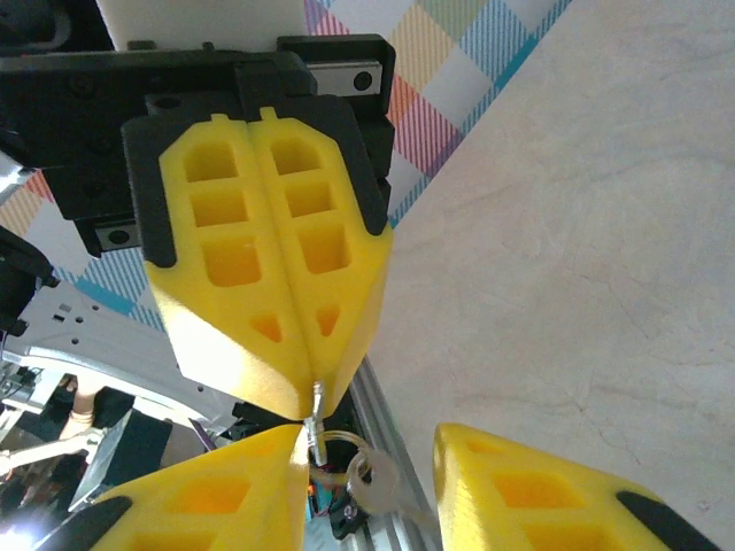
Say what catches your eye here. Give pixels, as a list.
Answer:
- silver key [374,490]
- thin ring [333,445]

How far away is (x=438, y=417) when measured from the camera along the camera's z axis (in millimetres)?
428

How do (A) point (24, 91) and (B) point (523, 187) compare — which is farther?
(B) point (523, 187)

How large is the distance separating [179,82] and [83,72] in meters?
0.021

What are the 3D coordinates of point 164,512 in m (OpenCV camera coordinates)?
(-0.027, 0.032, 0.060)

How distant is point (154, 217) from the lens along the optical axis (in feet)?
0.287

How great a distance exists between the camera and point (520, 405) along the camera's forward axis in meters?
0.361

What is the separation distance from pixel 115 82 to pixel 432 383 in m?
0.404

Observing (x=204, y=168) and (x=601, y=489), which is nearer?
(x=601, y=489)

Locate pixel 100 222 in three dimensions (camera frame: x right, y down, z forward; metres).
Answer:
(-0.080, -0.017, 0.137)

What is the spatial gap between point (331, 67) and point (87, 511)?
0.124 m

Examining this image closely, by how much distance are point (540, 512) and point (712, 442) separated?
0.872 feet

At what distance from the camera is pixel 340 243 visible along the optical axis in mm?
98

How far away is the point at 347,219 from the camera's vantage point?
0.096 metres

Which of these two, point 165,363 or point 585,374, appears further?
point 165,363

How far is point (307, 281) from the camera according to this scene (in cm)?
8.9

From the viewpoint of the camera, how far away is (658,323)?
0.307 metres

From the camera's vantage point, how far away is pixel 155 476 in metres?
0.069
